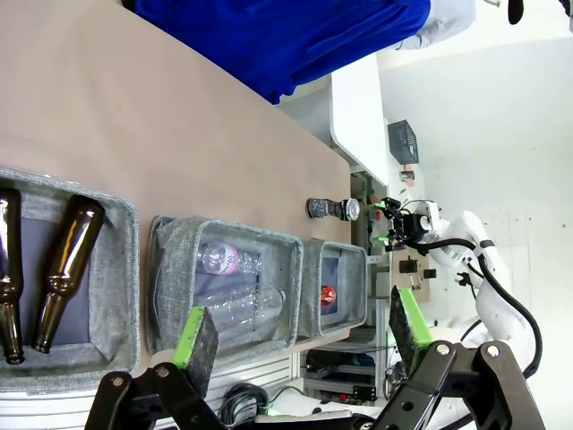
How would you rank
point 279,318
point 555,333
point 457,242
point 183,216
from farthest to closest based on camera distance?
point 555,333
point 457,242
point 279,318
point 183,216

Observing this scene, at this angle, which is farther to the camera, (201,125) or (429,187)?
(429,187)

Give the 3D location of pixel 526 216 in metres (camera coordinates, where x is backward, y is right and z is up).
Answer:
(-2.593, 2.366, 0.035)

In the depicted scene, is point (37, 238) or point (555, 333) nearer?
point (37, 238)

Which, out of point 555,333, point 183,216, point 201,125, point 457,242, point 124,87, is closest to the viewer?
point 124,87

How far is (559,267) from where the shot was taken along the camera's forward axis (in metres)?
2.312

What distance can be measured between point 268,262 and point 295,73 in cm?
55.4

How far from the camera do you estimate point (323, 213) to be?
32.84 inches

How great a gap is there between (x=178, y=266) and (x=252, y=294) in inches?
9.81

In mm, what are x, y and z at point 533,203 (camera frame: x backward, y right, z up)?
(-2557, 2430, 159)

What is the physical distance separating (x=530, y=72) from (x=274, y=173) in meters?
2.065

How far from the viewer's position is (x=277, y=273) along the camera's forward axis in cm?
65.8

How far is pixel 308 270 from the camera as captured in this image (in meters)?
0.722

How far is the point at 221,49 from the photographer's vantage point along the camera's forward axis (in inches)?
28.99

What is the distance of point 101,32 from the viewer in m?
0.395

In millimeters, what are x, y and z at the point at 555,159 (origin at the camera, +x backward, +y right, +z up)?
(-2408, 2682, 599)

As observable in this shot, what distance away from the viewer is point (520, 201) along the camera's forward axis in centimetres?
264.4

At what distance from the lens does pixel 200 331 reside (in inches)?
5.06

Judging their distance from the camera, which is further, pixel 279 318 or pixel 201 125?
pixel 279 318

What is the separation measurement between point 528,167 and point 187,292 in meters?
3.426

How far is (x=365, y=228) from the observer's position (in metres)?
3.162

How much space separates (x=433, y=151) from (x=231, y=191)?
9.426 feet

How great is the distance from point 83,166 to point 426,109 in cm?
250.0
